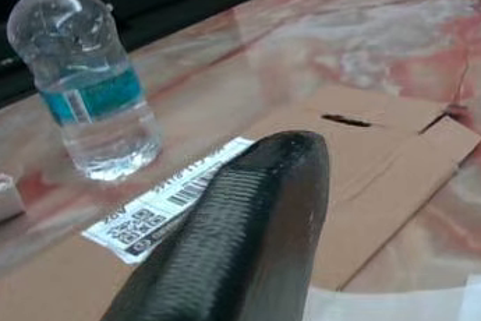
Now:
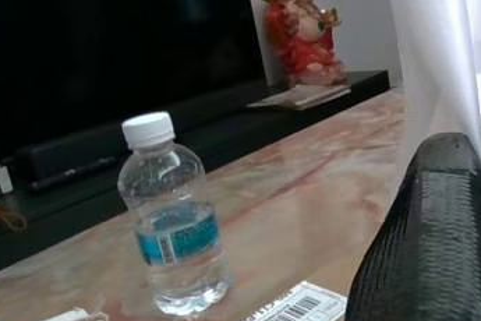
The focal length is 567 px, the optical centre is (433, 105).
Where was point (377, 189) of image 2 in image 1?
[327, 50]
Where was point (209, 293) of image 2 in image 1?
[138, 156]
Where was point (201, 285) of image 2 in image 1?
[128, 148]
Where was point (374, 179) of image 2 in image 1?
[324, 41]
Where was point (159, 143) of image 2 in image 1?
out of view
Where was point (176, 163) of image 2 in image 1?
[75, 9]
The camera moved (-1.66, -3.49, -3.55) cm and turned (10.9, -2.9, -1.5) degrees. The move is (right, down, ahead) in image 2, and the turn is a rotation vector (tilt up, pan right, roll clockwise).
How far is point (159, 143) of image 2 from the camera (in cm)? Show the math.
Match in image 1: out of view, so can't triangulate
Depth ≈ 36.2 cm
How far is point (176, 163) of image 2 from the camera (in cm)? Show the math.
Match in image 1: (75, 9)
Lens distortion: small
Without the rotation = (75, 9) rotated by (-10.9, 2.9, 1.5) degrees = (120, 110)
Shift in x = 120 − 176 = -56 px
Pixels from centre = 120 − 433 = -313 px
Depth = (focal length × move right − pixels from centre × move ahead) ÷ shift = (567 × (-1.66) − (-313) × (-3.55)) ÷ (-56) = (-941.22 − 1111.15) ÷ (-56) = -2052.37 ÷ (-56) = 36.6 cm
